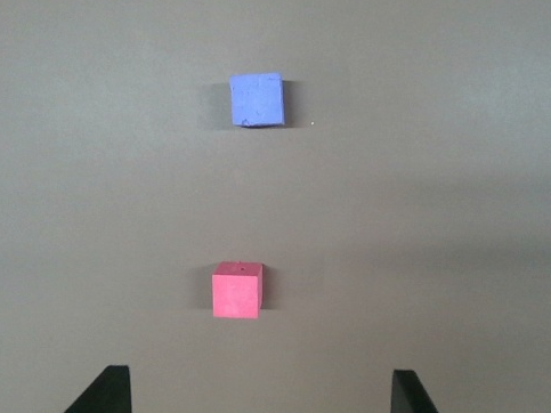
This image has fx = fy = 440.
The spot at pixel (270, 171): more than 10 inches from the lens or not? yes
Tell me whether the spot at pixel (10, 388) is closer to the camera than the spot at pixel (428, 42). no
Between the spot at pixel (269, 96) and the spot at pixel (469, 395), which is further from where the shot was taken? spot at pixel (469, 395)
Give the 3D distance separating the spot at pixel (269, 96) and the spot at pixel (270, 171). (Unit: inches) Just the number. 4.4
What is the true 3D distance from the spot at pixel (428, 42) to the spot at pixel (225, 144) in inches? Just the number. 11.7
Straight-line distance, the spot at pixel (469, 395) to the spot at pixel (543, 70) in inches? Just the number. 18.5
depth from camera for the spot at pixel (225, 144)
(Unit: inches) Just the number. 24.0
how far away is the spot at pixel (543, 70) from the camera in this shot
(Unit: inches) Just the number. 22.4
